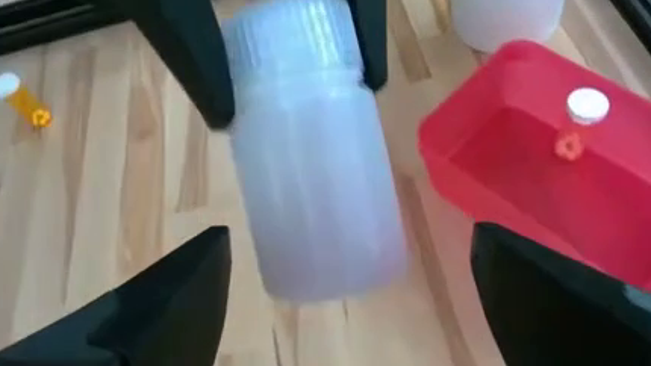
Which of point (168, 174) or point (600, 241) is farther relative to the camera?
point (168, 174)

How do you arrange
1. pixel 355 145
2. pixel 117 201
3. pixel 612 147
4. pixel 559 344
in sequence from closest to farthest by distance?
1. pixel 559 344
2. pixel 355 145
3. pixel 612 147
4. pixel 117 201

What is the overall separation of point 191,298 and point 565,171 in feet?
1.227

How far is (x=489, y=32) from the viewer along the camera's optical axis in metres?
0.439

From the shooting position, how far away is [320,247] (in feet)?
0.330

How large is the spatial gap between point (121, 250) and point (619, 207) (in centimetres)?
40.1

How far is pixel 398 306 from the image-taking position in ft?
1.188

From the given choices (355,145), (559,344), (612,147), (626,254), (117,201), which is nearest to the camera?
(559,344)

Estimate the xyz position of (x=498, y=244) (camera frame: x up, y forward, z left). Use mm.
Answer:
(-12, 95, -33)

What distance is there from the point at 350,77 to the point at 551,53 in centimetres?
32.0

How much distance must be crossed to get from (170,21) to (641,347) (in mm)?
95

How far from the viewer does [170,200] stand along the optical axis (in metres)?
0.444

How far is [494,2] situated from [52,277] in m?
0.446

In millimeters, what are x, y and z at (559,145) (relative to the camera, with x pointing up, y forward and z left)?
(29, 392, -184)

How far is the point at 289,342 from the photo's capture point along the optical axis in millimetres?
363

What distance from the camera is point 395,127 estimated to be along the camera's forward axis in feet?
1.443

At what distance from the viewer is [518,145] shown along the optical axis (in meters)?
0.408

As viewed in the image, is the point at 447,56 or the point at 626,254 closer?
the point at 626,254

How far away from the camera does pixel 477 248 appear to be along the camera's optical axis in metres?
0.106

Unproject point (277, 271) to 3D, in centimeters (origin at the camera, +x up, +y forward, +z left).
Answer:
(-1.9, 10.5, 1.0)

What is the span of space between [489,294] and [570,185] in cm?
32.5

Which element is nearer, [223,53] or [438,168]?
[223,53]

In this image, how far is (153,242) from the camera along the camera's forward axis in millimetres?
425
